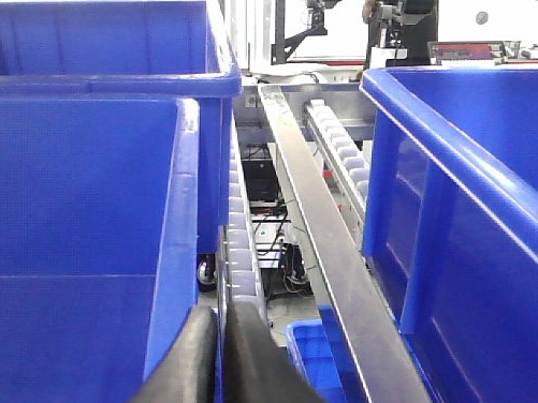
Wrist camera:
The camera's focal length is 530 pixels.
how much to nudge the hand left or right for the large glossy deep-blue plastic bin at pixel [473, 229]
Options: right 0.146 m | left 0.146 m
right 0.146 m
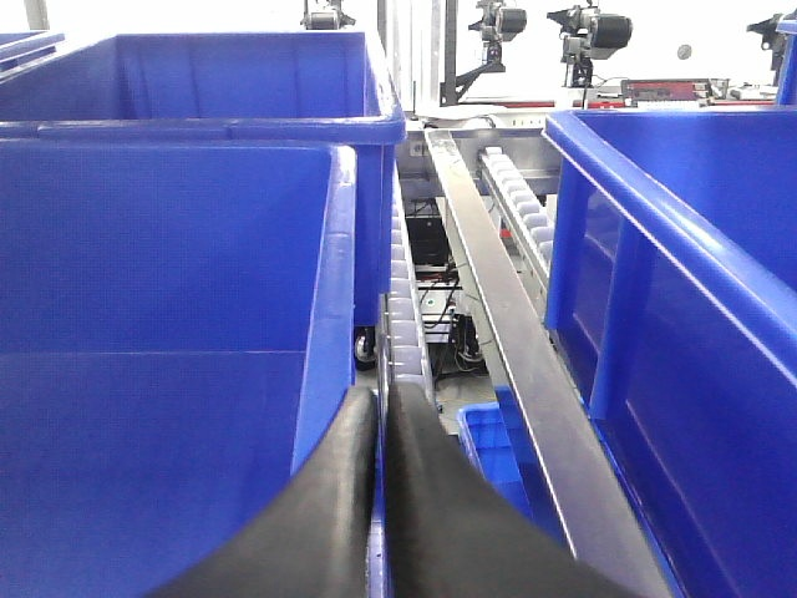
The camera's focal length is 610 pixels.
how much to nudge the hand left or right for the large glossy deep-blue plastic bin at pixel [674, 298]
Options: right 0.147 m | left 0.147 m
right 0.147 m
